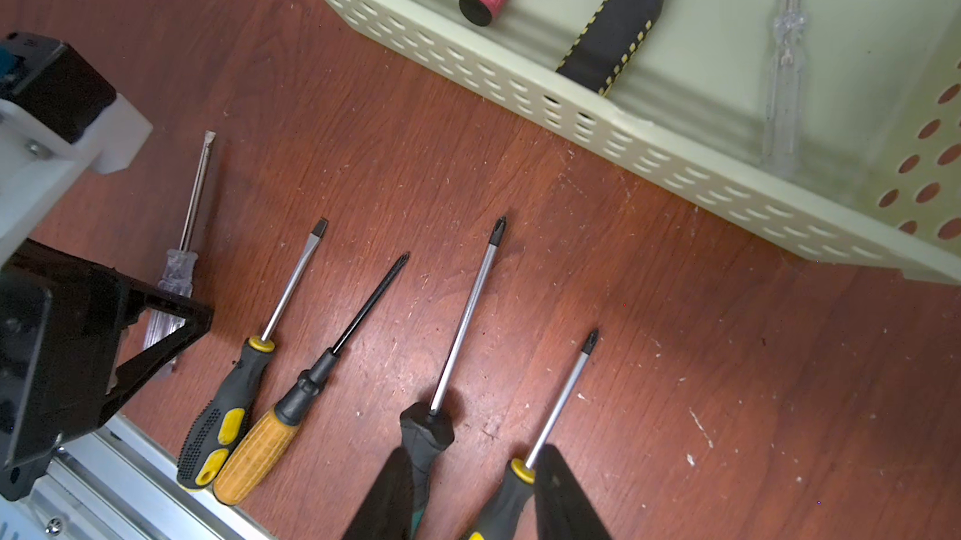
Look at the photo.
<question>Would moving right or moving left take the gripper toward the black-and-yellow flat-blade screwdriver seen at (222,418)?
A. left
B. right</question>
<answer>A. left</answer>
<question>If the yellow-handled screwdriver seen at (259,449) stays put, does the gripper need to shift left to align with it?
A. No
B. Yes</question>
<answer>B. Yes</answer>
